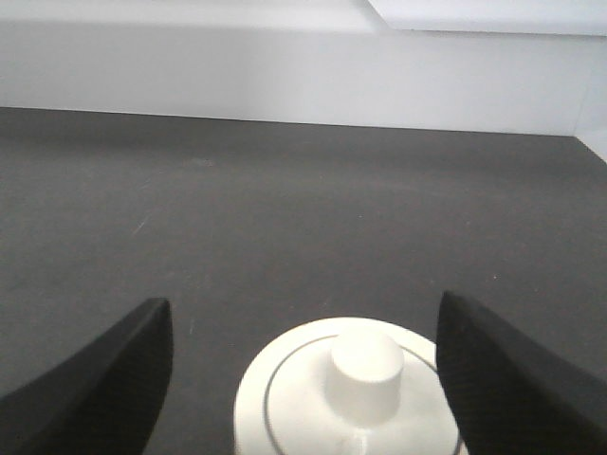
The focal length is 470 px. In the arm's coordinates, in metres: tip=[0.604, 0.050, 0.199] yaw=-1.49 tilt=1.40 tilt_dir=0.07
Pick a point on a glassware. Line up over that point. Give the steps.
Glassware: pixel (351, 399)
Where the gripper would land: (297, 431)
Offset right in the image ≈ 0.015 m
Offset up in the image ≈ 0.003 m
Image right, in the arm's axes = (cos(yaw), sin(yaw)) = (cos(-1.49), sin(-1.49)) = (0.081, -0.997)
Image up, in the arm's axes = (-sin(yaw), cos(yaw)) = (0.997, 0.081)
Move = offset right × image right + offset up × image up = 0.015 × (0.081, -0.997) + 0.003 × (0.997, 0.081) = (0.004, -0.015) m
Goal = tip + move = (0.604, 0.050) + (0.004, -0.015) = (0.608, 0.035) m
Distance to move = √(0.004² + (-0.015)²) = 0.016 m
Lined up before the move (within 0.02 m)? 0.016 < 0.02, so yes
